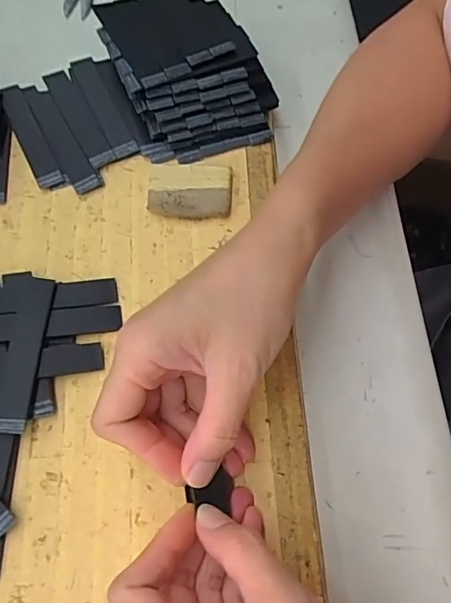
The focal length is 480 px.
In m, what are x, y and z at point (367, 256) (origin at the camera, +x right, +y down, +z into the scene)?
(0.095, -0.028, 0.317)

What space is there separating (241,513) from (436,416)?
128 millimetres

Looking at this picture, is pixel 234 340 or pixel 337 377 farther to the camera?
pixel 337 377

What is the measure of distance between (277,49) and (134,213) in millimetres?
190

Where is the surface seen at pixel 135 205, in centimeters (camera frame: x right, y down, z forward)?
(-5.9, -6.1, 33.2)

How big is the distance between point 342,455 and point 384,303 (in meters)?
0.101

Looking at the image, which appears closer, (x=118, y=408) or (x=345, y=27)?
(x=118, y=408)

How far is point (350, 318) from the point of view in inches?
11.75

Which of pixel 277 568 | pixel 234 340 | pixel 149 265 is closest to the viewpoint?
pixel 277 568

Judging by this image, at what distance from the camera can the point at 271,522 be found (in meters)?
0.238

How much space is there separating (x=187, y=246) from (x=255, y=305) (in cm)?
11.0

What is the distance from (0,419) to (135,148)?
0.648 feet

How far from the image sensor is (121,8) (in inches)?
14.87

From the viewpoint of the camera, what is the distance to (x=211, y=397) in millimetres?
215

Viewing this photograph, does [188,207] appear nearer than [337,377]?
No

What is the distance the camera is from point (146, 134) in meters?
0.346

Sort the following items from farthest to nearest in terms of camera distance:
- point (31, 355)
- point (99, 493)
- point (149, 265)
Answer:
1. point (149, 265)
2. point (31, 355)
3. point (99, 493)

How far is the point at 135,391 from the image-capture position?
8.52 inches

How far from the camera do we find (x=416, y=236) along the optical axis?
115.4 centimetres

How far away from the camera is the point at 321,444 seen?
10.54 inches

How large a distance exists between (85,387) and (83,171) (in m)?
0.150

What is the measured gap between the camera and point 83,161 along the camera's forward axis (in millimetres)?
344

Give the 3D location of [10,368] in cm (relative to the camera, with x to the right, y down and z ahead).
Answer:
(-11.9, 3.9, 27.4)
